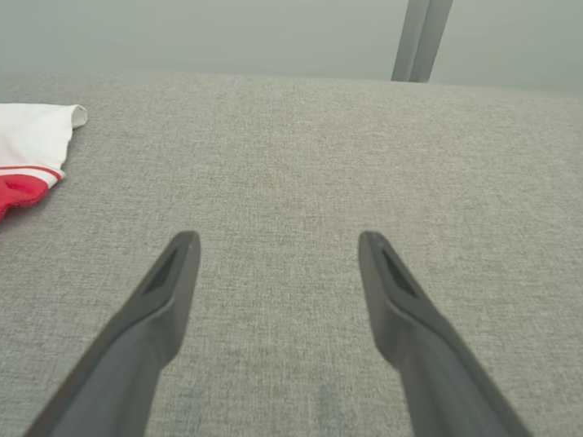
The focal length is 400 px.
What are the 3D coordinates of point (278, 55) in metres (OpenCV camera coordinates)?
(-0.022, -0.271, 0.660)

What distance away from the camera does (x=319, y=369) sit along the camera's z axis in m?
0.153

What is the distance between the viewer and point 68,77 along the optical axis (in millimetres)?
357

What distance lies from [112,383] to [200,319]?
101 millimetres

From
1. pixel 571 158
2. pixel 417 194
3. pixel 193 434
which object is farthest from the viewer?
pixel 571 158

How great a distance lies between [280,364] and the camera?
15.3 centimetres

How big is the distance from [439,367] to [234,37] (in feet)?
2.180

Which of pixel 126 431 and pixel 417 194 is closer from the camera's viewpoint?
pixel 126 431

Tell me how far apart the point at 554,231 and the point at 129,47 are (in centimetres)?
66.1

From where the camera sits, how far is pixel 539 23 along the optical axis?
2.128ft

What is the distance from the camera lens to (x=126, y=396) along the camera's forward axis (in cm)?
6.6

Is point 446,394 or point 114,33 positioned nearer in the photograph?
point 446,394

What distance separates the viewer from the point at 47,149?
0.768ft

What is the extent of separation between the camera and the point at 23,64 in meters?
0.658

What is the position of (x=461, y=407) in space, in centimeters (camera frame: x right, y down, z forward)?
(2.7, 3.0, 6.4)

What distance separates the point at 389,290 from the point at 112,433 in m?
0.058

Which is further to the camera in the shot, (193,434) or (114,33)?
(114,33)

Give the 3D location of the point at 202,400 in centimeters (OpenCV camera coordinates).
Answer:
(-3.2, 6.6, 14.1)

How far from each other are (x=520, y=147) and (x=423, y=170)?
0.275 ft

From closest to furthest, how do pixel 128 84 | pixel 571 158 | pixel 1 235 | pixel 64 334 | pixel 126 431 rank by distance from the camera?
pixel 126 431 < pixel 64 334 < pixel 1 235 < pixel 571 158 < pixel 128 84

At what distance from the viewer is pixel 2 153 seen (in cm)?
23.0

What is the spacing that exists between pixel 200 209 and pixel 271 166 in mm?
56

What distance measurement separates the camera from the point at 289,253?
193 mm
